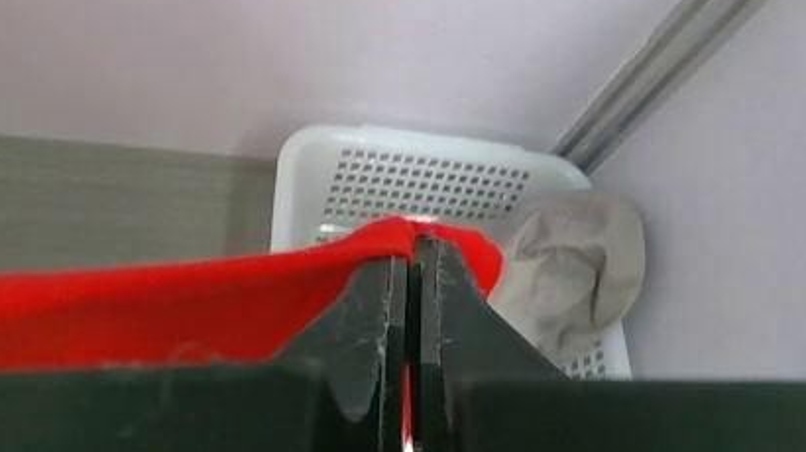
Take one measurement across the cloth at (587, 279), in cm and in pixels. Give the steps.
Physical size ≈ 10.8 cm
Endpoints: (519, 215), (624, 314)
Size in the image = sqrt((624 - 519)^2 + (314 - 215)^2) = 144 px
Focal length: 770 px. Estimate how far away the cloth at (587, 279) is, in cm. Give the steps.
Depth = focal length * physical size / size in the image = 770 * 10.8 / 144 = 57.8 cm
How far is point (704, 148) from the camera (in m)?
0.549
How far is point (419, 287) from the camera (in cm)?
11.4
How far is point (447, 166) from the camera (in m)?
0.642
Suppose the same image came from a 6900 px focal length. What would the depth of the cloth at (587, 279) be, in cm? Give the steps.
Depth = focal length * physical size / size in the image = 6900 * 10.8 / 144 = 517.5 cm
